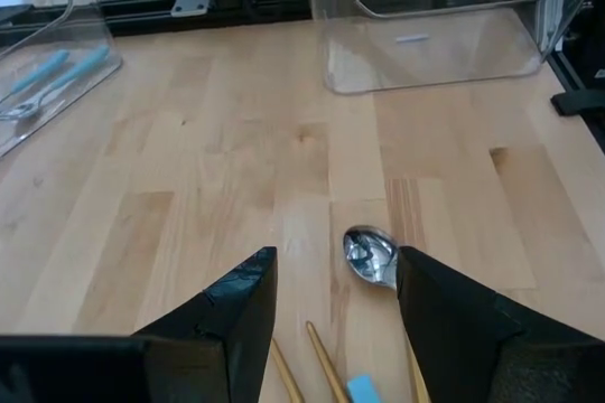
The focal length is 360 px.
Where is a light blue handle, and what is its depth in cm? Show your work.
Location: (59, 56)
Edges: (12, 94), (68, 52)
Size in pixels = sqrt((68 - 12)**2 + (94 - 52)**2) = 70 px
Actual size ~ 8.6 cm
Distance = focal length * actual size / size in pixels = 360 * 8.6 / 70 = 44.2 cm
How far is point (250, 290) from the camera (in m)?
0.076
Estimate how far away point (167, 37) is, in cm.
50.4
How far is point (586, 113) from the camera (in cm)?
33.1
